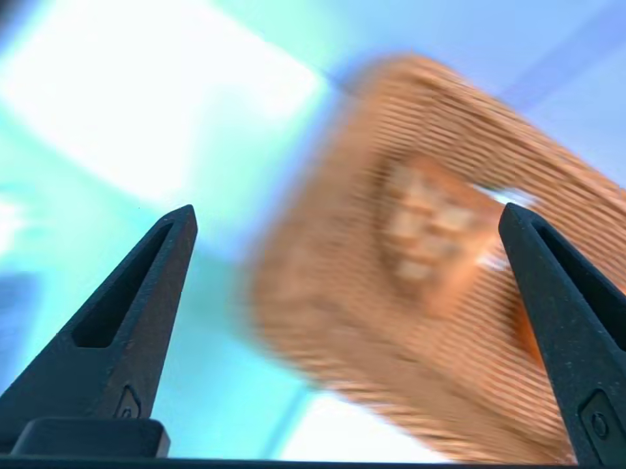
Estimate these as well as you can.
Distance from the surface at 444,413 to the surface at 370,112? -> 183 millimetres
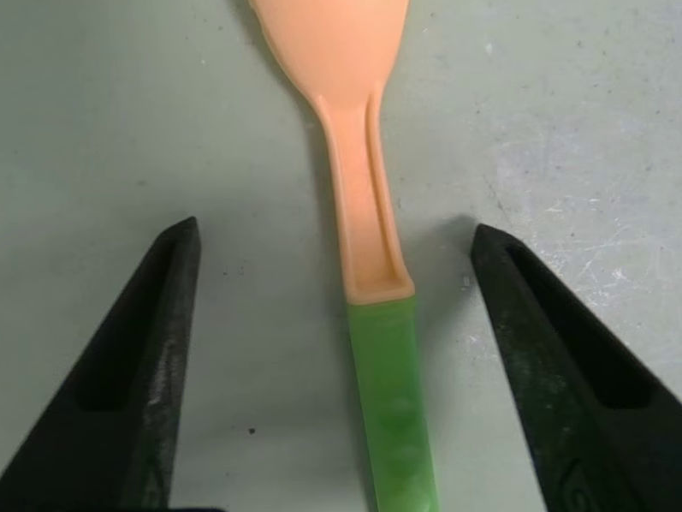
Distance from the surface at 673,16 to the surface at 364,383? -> 102 millimetres
